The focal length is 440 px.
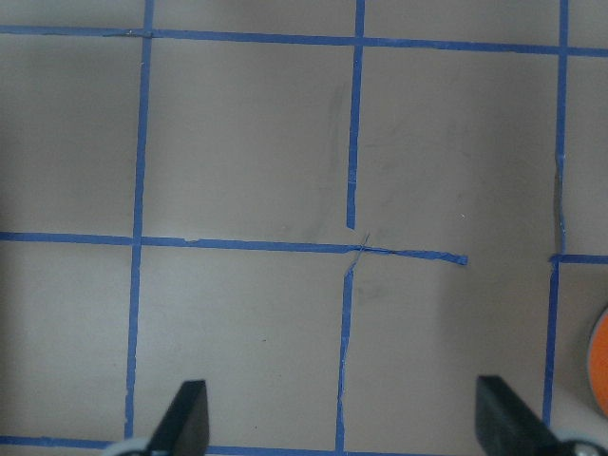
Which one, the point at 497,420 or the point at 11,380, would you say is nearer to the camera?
the point at 497,420

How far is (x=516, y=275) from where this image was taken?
1.668 ft

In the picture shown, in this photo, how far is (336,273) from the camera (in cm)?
50.7

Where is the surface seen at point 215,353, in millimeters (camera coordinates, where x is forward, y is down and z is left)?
(508, 143, 103)

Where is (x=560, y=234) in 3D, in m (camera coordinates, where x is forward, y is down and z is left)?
(0.508, 0.005, -0.294)

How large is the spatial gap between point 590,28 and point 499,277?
1.001ft

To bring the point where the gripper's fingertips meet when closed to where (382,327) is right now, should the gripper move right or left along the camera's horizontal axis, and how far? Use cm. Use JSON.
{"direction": "right", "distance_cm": 7.7}

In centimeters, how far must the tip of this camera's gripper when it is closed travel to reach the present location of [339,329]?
35.4

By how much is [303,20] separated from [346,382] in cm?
41.8

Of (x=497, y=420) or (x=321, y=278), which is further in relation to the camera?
(x=321, y=278)

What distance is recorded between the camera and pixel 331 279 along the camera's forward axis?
0.507 m

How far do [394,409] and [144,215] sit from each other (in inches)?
14.36

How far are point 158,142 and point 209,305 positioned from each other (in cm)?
19.5

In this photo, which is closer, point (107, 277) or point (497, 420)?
point (497, 420)

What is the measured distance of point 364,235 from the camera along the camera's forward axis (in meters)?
0.507

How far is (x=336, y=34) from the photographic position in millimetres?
503

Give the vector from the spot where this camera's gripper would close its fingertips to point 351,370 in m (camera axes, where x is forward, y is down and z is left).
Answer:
(0.349, 0.104, -0.041)

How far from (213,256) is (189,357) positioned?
0.395ft

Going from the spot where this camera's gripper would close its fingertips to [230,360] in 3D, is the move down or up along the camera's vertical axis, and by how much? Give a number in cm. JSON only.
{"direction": "down", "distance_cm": 9.3}

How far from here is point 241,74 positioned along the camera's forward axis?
50.3cm

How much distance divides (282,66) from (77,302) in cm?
35.8

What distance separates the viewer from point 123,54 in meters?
0.502

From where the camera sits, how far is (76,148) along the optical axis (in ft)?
1.650

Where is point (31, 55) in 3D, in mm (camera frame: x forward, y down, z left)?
(501, -199, 312)

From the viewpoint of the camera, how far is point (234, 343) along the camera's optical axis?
0.508 meters
